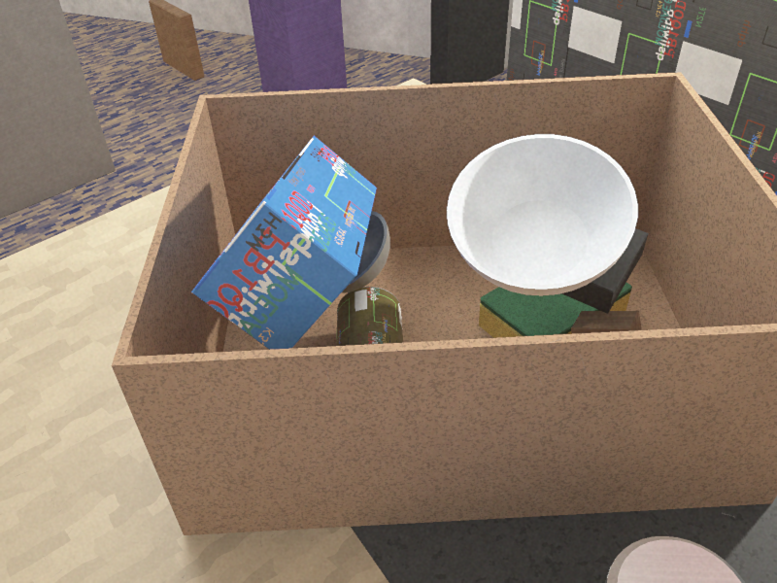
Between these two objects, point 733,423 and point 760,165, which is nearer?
point 733,423

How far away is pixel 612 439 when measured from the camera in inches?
17.11

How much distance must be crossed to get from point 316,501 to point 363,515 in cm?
3.6

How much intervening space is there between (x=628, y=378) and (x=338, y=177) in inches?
9.93

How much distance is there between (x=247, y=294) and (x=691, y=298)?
0.38 meters

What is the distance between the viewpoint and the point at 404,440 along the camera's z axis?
1.399 ft

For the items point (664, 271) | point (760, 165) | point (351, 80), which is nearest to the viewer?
point (664, 271)

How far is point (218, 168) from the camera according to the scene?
2.052 ft

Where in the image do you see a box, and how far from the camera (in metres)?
(293, 250), 0.396 metres

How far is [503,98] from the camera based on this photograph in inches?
23.75

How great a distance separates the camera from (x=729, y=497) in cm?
48.3

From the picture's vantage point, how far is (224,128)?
61.1cm

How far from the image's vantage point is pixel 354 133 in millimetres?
619

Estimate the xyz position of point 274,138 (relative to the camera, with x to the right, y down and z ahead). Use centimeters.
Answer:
(-9.8, -13.1, 61.9)

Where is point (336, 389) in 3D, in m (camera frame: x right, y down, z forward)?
(-0.028, 0.053, 0.393)

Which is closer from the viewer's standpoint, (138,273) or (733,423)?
(733,423)

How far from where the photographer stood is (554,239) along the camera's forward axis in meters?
0.50

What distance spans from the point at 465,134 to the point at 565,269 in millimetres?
189
